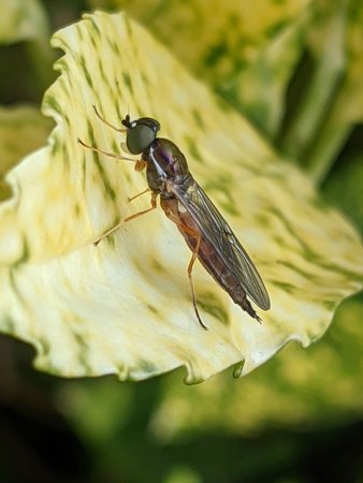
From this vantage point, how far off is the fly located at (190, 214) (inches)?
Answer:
about 3.1 in
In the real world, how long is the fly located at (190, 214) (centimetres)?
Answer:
about 1.2 cm
